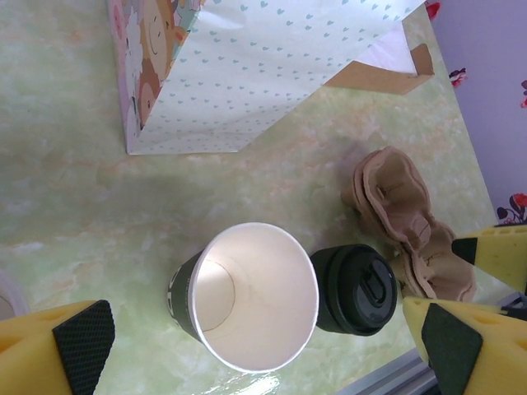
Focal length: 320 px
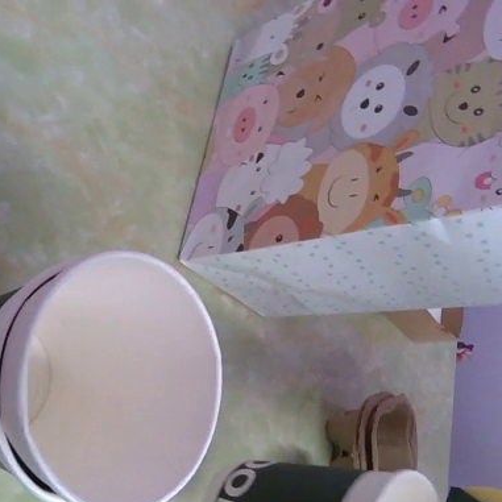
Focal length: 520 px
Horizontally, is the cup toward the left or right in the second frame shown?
Left.
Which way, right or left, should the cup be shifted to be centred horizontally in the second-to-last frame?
Left.
